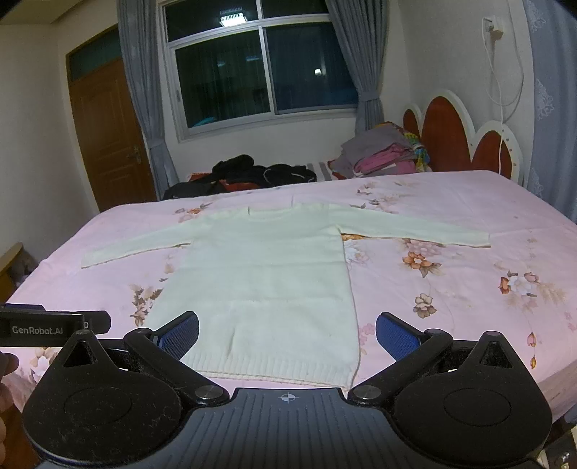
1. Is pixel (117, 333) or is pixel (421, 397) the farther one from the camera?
pixel (117, 333)
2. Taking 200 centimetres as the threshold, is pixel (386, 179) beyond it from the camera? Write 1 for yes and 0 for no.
0
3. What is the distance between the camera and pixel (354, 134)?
211.9 centimetres
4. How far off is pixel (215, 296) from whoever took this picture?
46.2 centimetres
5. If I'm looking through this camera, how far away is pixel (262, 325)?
39.0 centimetres
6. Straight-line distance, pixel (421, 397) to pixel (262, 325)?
35.5 centimetres
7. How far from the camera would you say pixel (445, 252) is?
48.5 centimetres
